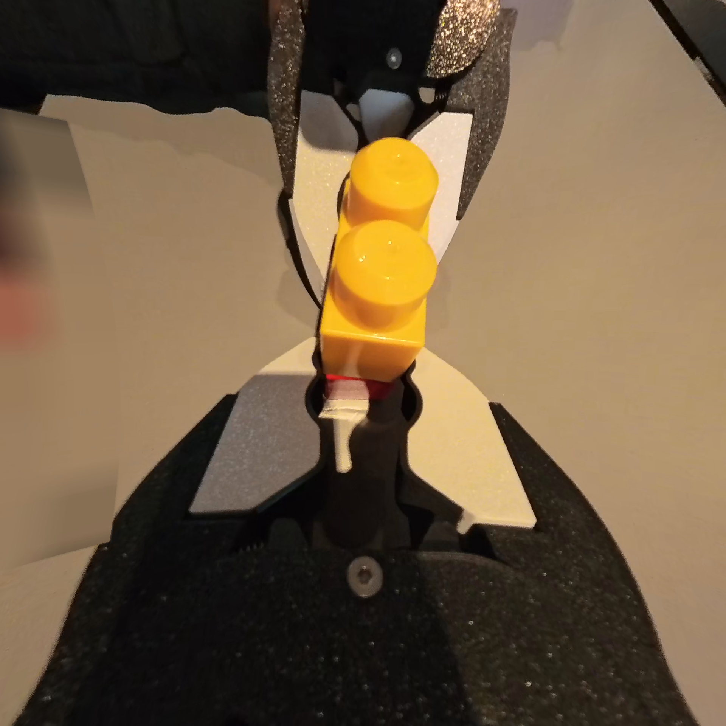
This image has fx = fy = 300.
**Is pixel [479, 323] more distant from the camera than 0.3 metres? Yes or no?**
No.

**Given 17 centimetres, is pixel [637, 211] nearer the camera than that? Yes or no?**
No.

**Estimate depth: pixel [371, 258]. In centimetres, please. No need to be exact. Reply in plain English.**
Pixel [371, 258] has a depth from the camera of 7 centimetres.

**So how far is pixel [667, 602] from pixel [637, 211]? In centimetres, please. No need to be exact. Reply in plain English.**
In the real scene, pixel [667, 602] and pixel [637, 211] are separated by 25 centimetres, point to point.

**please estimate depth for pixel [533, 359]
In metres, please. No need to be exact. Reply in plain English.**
Looking through the camera, pixel [533, 359] is about 0.18 metres away.

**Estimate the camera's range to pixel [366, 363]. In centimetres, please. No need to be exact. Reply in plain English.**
The estimated depth of pixel [366, 363] from the camera is 10 centimetres.

